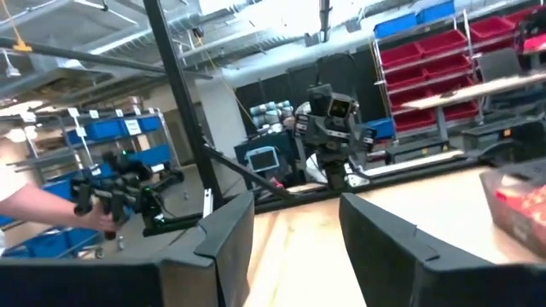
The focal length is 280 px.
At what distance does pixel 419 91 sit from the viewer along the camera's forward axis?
316.8cm

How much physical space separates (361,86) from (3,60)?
4.273 metres

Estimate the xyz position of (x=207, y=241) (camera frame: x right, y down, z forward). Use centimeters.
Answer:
(-1.5, 2.0, 6.4)

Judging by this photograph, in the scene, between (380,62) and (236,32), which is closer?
(380,62)

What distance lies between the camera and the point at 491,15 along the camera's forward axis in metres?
2.868

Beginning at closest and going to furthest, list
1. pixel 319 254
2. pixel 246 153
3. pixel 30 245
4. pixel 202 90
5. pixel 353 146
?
pixel 319 254 → pixel 353 146 → pixel 246 153 → pixel 30 245 → pixel 202 90

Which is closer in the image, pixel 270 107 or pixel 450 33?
pixel 270 107

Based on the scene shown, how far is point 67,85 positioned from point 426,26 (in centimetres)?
469.6

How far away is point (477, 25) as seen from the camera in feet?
9.614

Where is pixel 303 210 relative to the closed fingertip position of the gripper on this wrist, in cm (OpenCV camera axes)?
(6.6, 12.5, 60.5)

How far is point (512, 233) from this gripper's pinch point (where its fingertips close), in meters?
0.442

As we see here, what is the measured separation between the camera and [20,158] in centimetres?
310.0

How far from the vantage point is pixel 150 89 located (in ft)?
14.040

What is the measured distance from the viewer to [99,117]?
3.131 meters

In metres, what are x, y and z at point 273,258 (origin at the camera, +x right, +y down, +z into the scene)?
(0.000, 0.199, 0.527)

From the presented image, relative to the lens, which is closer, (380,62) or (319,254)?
(319,254)

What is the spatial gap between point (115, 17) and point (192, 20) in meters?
0.959

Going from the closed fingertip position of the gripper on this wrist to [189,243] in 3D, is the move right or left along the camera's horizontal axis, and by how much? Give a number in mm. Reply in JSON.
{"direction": "left", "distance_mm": 30}

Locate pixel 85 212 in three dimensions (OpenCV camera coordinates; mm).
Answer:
(-450, 139, 655)

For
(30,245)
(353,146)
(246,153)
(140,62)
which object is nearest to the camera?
(353,146)

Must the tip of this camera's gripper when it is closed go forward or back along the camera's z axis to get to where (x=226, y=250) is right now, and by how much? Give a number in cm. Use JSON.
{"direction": "back", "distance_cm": 4.8}

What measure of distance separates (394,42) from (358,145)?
10.478ft

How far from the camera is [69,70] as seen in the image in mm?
3482

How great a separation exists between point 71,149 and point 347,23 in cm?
373.5

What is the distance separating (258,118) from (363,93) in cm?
154.7

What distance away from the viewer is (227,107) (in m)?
4.337

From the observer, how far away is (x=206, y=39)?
408.4 centimetres
